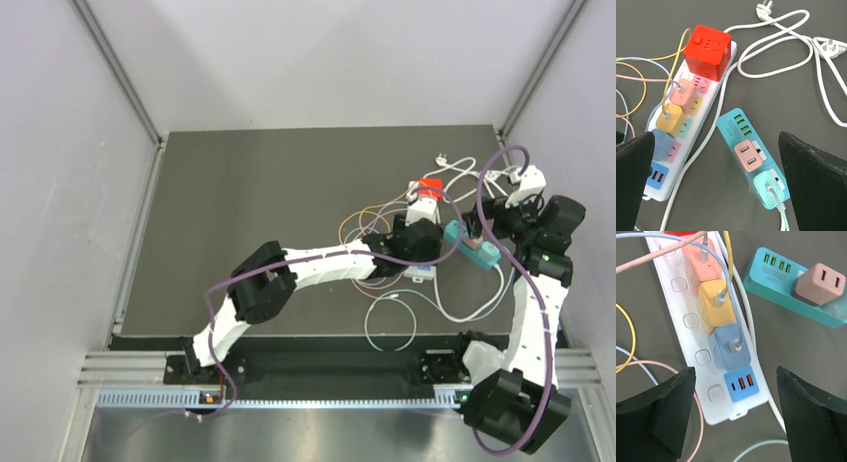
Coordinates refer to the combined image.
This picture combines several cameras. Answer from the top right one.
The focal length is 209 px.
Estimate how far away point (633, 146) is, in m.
0.114
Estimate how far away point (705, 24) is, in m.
0.441
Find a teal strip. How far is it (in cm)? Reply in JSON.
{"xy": [735, 125], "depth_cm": 34.0}
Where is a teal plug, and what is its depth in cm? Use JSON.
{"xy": [766, 186], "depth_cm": 26.9}
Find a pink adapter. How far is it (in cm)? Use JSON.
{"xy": [746, 156], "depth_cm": 27.9}
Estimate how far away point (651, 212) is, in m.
0.328
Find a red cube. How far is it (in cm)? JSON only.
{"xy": [708, 51], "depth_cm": 31.7}
